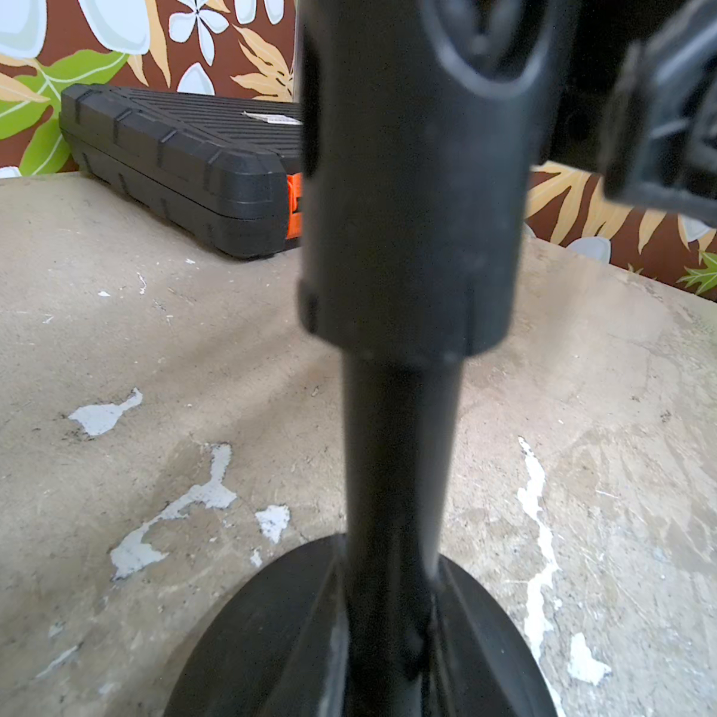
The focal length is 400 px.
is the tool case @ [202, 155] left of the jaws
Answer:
Yes.
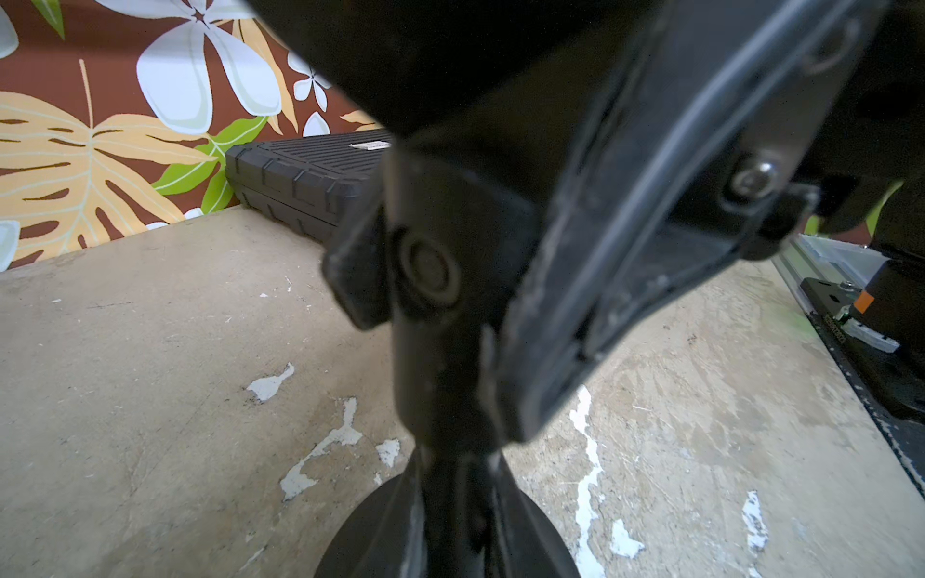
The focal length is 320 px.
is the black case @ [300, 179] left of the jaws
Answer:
Yes.
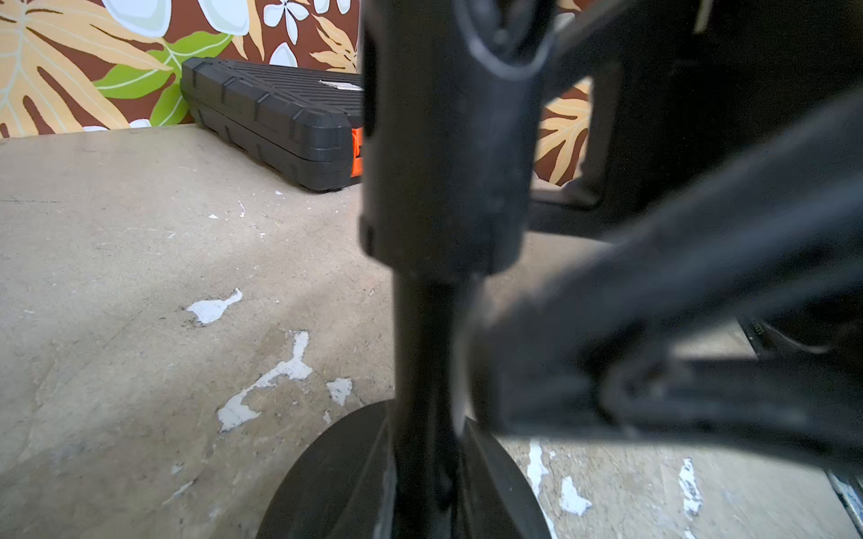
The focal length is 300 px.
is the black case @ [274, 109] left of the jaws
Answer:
Yes.
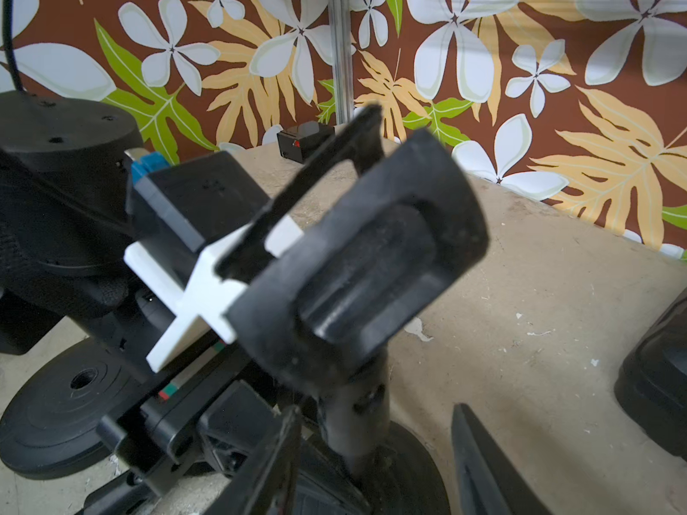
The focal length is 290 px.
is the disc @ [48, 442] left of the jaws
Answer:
Yes.
